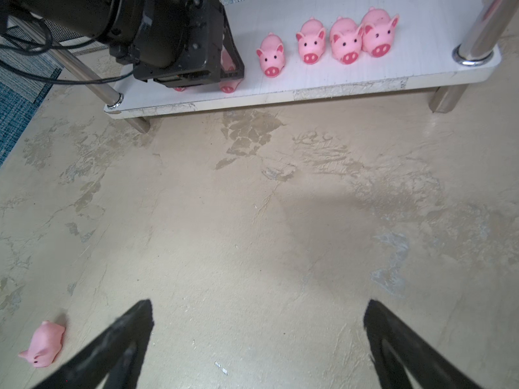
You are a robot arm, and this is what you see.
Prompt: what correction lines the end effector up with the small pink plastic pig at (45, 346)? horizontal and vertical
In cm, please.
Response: left: 26.2 cm and down: 19.4 cm

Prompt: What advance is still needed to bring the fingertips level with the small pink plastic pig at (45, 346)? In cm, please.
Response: 10.2 cm

